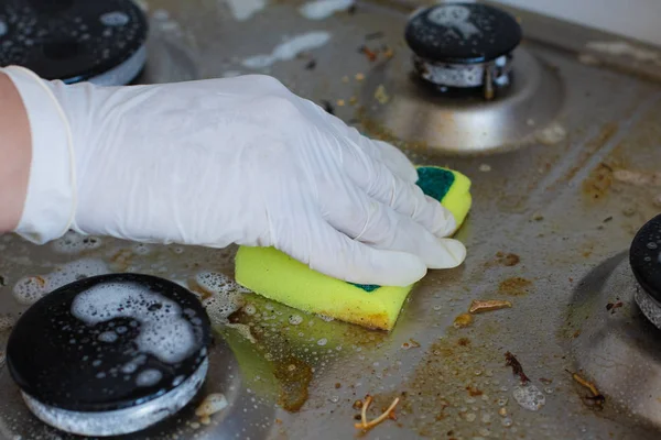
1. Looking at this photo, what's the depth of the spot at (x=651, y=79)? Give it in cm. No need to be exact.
about 63 cm
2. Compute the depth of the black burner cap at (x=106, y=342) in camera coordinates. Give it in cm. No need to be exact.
about 45 cm
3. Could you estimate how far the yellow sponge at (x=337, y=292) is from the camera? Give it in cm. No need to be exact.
about 50 cm
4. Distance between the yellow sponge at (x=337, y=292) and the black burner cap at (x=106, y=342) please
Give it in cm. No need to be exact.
about 10 cm
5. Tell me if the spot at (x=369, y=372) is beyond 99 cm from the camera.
no
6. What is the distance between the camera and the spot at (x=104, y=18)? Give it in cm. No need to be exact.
about 63 cm
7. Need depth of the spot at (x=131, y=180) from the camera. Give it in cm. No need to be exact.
about 47 cm
